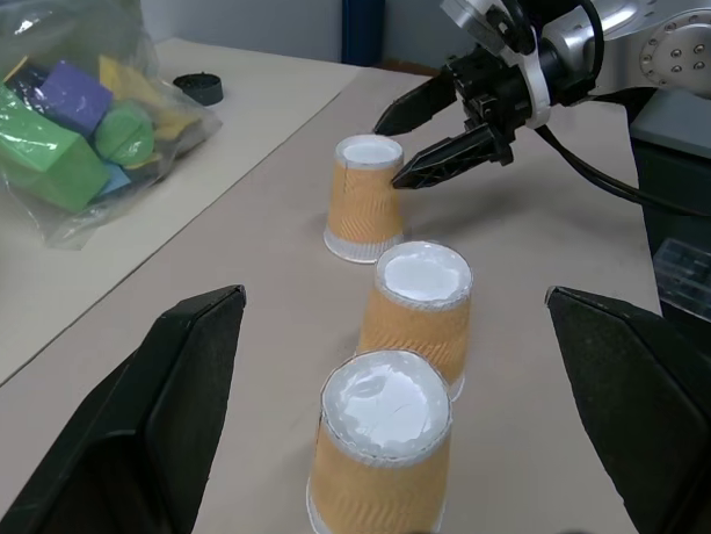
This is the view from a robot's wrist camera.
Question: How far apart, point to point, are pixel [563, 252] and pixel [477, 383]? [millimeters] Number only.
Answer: 161

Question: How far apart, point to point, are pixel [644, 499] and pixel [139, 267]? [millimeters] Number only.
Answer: 360

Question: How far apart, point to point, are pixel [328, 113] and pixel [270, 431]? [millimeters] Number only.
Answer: 445

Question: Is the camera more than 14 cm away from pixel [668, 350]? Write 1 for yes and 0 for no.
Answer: 0

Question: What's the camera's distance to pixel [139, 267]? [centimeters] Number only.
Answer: 35.7

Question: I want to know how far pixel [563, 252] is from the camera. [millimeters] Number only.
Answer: 375

